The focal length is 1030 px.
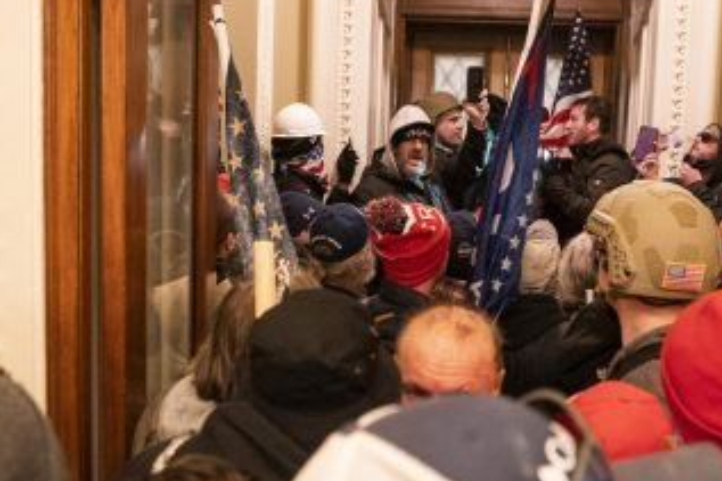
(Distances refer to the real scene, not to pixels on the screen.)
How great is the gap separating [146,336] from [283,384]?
66 centimetres

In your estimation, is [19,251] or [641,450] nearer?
[641,450]

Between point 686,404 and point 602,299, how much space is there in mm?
1218

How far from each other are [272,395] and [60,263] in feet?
1.47

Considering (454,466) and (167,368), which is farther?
(167,368)

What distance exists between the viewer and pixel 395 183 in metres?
4.49

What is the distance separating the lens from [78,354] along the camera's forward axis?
1792mm

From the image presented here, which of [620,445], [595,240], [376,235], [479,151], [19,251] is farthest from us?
[479,151]

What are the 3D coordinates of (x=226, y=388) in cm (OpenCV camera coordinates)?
(-25, 27, 191)

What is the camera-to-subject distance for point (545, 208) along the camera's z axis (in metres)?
4.54

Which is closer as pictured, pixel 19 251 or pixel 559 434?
pixel 559 434

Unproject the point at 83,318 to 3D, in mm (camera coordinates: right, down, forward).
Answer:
(-476, 134, 1807)

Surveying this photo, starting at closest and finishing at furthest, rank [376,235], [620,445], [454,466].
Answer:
[454,466] → [620,445] → [376,235]

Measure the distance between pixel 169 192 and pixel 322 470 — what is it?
1.72 m

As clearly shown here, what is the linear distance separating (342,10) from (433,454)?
5.99 meters

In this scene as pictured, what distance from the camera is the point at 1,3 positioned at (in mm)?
1709

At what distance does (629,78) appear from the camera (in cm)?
740

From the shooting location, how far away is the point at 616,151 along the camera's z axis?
442cm

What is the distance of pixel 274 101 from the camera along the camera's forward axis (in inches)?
243

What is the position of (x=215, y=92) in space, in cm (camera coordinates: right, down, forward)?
(-36, -37, 262)

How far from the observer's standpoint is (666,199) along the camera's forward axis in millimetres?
2106

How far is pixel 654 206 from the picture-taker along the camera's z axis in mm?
2086

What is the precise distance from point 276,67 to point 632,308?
14.3 feet
